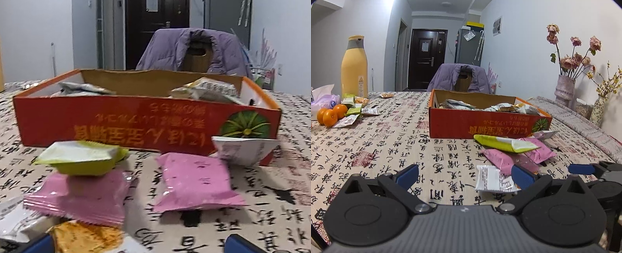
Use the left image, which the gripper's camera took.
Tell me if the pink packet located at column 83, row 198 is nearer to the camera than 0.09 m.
no
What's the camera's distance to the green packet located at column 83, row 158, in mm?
167 mm
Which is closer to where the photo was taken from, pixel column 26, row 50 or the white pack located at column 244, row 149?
the white pack located at column 244, row 149
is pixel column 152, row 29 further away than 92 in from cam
yes
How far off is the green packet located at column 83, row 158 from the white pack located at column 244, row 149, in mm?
151 mm
